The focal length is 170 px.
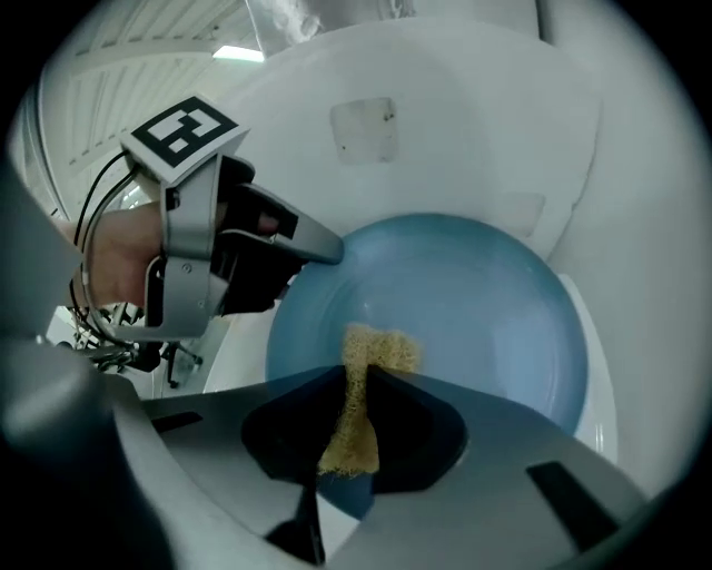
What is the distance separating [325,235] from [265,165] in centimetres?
12.2

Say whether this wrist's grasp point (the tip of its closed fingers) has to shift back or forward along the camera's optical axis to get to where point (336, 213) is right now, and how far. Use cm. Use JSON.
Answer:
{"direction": "forward", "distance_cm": 8.1}

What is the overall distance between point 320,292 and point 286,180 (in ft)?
0.437

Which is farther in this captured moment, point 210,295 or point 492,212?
point 492,212

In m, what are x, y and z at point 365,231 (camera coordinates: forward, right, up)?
(0.163, 0.008, 0.053)

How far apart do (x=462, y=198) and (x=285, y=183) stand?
0.635 feet

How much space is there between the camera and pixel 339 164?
0.145 m

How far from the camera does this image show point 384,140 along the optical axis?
123mm

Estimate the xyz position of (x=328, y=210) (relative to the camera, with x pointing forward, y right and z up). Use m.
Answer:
(0.187, -0.033, 0.086)

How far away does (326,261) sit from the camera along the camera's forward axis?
0.148 meters

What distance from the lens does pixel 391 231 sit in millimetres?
157

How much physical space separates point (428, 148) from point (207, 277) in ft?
0.637

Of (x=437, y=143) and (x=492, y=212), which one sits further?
(x=492, y=212)

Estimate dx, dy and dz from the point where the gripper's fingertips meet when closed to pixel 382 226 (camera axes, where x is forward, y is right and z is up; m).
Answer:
(0.053, 0.032, 0.110)

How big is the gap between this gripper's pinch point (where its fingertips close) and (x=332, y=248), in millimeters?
95

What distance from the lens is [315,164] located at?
148 millimetres

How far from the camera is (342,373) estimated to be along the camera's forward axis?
9.8 centimetres

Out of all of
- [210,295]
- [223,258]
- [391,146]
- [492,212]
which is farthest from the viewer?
[492,212]

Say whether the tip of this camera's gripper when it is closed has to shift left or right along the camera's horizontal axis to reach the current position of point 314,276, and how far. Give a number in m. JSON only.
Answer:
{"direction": "left", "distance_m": 0.034}

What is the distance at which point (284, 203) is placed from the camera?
0.105 m

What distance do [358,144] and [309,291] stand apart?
0.145 meters

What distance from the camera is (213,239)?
68 mm

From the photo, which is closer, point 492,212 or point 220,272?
point 220,272

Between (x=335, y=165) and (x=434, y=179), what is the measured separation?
0.098m

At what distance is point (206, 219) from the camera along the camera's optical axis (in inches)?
2.48

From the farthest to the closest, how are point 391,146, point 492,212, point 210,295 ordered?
point 492,212 → point 391,146 → point 210,295

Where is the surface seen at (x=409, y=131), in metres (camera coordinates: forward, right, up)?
(0.113, 0.046, 0.132)
